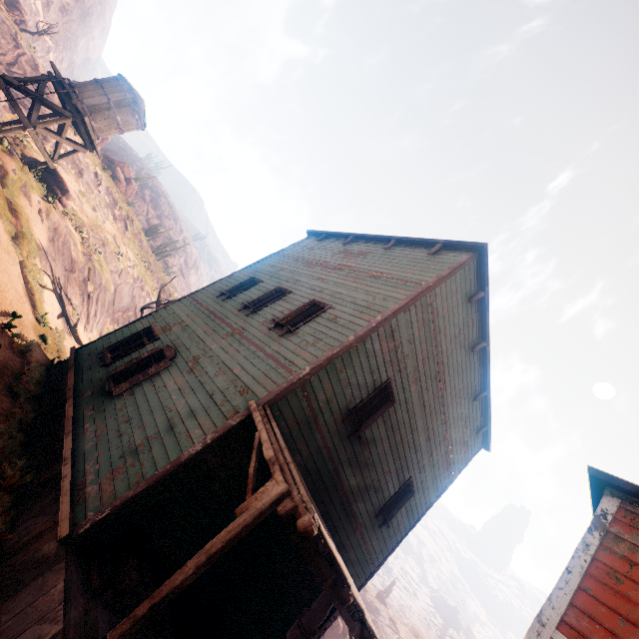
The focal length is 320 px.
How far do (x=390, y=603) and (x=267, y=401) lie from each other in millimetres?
82389

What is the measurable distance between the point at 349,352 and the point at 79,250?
69.3ft

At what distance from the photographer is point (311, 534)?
375 cm

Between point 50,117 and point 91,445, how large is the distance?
1979 centimetres

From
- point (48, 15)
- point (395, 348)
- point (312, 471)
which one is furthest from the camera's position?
point (48, 15)

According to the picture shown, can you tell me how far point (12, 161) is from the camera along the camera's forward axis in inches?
567

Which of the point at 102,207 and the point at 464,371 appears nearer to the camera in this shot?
the point at 464,371

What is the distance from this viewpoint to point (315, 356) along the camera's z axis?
6.61m

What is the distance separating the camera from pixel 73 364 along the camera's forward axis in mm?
9391

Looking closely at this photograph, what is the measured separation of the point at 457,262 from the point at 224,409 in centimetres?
676

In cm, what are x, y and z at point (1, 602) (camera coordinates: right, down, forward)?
(-395, 351, 396)

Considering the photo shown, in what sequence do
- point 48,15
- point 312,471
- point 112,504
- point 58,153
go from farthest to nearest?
point 48,15, point 58,153, point 312,471, point 112,504

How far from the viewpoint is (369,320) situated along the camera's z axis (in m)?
7.17

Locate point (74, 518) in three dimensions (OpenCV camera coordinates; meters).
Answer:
(-3.65, 2.97, 4.76)

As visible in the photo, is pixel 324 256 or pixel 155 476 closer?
pixel 155 476

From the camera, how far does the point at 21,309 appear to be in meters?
10.9

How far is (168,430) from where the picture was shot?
5887 millimetres

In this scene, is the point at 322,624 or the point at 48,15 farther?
the point at 48,15

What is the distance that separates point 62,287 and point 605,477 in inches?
824

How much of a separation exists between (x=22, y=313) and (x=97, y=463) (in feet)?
28.0

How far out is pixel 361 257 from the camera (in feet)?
35.1

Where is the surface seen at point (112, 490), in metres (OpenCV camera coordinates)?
(-3.26, 2.70, 5.04)

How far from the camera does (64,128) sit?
15.6m
